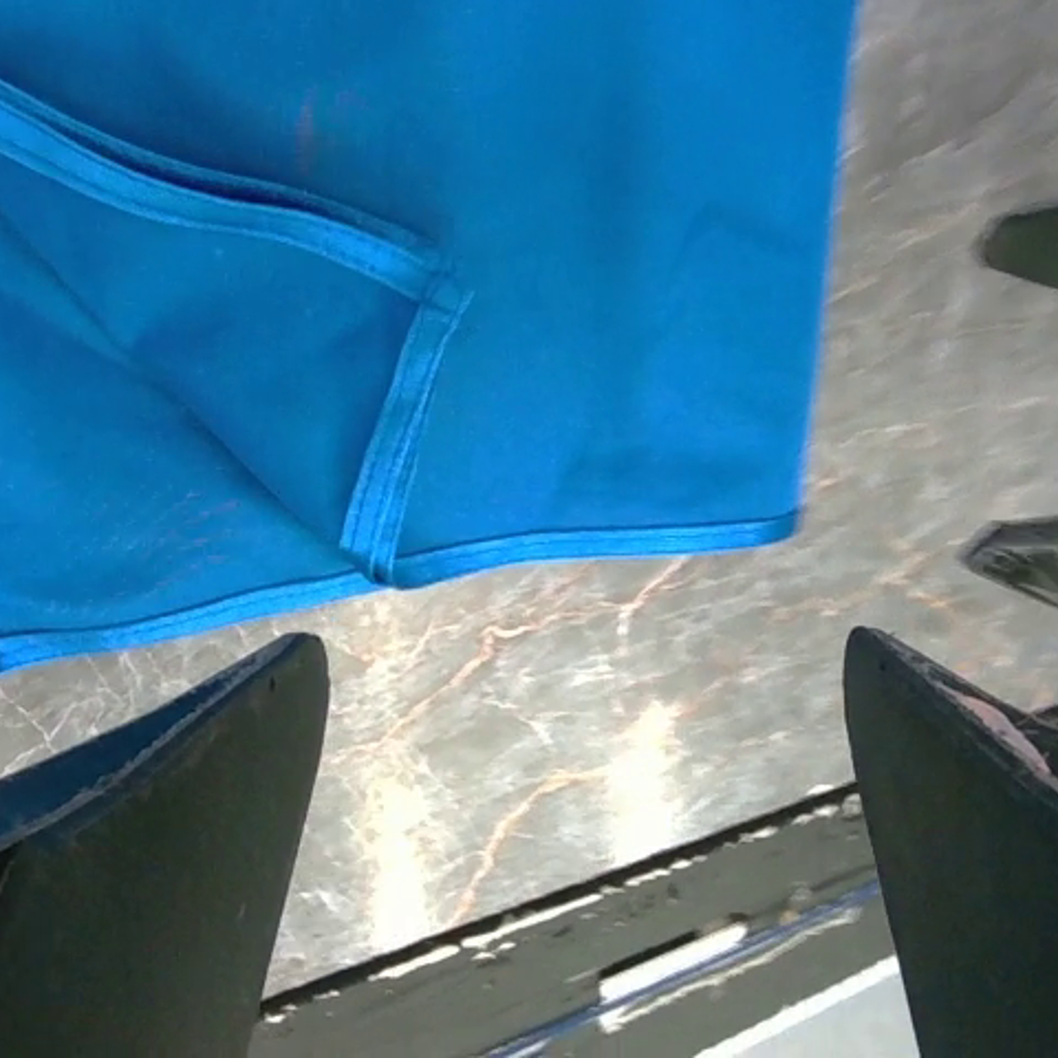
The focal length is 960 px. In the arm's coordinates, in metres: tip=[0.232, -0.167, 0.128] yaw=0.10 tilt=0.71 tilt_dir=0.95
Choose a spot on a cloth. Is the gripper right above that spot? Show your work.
Cloth: pixel (320, 285)
Where the gripper would land: (366, 468)
Error right in the image ≈ -0.007 m
Error up in the image ≈ 0.045 m
Image right, in the arm's axes = (cos(yaw), sin(yaw)) = (cos(0.10), sin(0.10)) = (0.995, 0.100)
Image up, in the arm's axes = (-sin(yaw), cos(yaw)) = (-0.100, 0.995)
Move = error right × image right + error up × image up = -0.007 × (0.995, 0.100) + 0.045 × (-0.100, 0.995) = (-0.011, 0.044) m
Target = tip + move = (0.232, -0.167) + (-0.011, 0.044) = (0.221, -0.123) m
Length of the move = √((-0.011)² + 0.044²) = 0.045 m
Lined up (within 0.02 m)? 0.045 ≥ 0.02, so no
